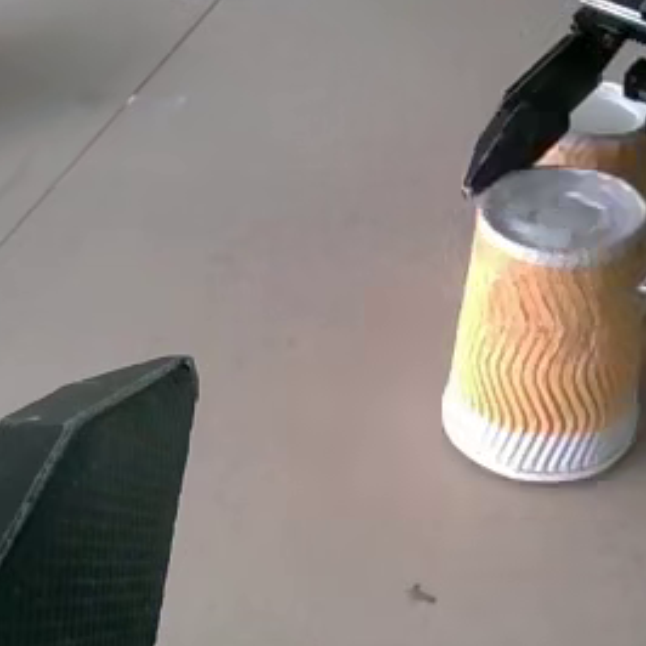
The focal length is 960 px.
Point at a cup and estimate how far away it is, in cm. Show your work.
Position in the image: (542, 409)
Edges: (535, 482), (555, 169)
Size in pixels = sqrt((555 - 535)^2 + (482 - 169)^2) = 314 px
Actual size ≈ 10.2 cm
Depth = focal length * actual size / size in pixels = 960 * 10.2 / 314 = 31.2 cm
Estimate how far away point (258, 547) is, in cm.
29.1
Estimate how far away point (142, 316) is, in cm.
38.2
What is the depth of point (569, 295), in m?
0.283
